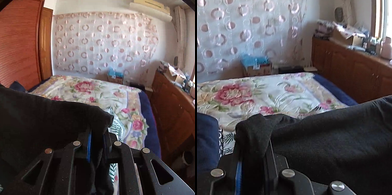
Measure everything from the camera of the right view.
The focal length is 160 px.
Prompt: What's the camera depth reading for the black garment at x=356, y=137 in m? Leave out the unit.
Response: 0.2

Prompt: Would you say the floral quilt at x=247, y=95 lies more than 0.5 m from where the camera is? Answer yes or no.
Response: Yes.

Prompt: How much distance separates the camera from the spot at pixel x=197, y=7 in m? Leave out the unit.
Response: 1.4

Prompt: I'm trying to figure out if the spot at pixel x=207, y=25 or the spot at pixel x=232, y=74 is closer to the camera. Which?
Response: spot at pixel x=207, y=25

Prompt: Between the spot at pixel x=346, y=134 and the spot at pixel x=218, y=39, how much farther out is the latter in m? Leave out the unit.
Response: 1.5

